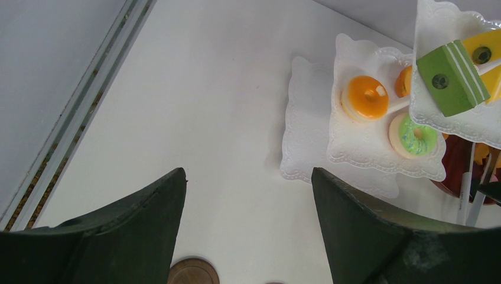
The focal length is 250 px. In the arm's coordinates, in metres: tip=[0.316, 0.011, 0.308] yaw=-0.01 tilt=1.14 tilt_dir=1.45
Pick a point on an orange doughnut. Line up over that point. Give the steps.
Orange doughnut: pixel (364, 96)
Where the gripper would land: (212, 195)
Gap right in the picture: about 0.191 m
Gap up in the picture: about 0.127 m
Picture right, in the arm's axes = (cos(yaw), sin(yaw)) = (cos(-0.01), sin(-0.01)) = (1.000, -0.010)
Picture up, in the arm's axes = (-sin(yaw), cos(yaw)) = (0.010, 1.000)
Move = gap right * picture right + gap up * picture up = 0.191 * (1.000, -0.010) + 0.127 * (0.010, 1.000) = (0.192, 0.125) m
Target = tip + move = (0.316, 0.011) + (0.192, 0.125) = (0.508, 0.136) m
Distance to move = sqrt(0.192^2 + 0.125^2) = 0.229 m
Lined up already (within 0.02 m)? 0.229 >= 0.02, so no
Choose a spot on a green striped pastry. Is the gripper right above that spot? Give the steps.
Green striped pastry: pixel (448, 71)
Where the gripper would land: (212, 195)
Gap right in the picture: about 0.195 m
Gap up in the picture: about 0.102 m
Picture right, in the arm's axes = (cos(yaw), sin(yaw)) = (cos(-0.01), sin(-0.01)) = (1.000, -0.010)
Picture up, in the arm's axes = (-sin(yaw), cos(yaw)) = (0.010, 1.000)
Move = gap right * picture right + gap up * picture up = 0.195 * (1.000, -0.010) + 0.102 * (0.010, 1.000) = (0.196, 0.100) m
Target = tip + move = (0.316, 0.011) + (0.196, 0.100) = (0.512, 0.111) m
Distance to move = sqrt(0.196^2 + 0.100^2) = 0.220 m
Lined up (within 0.02 m)? 0.220 >= 0.02, so no
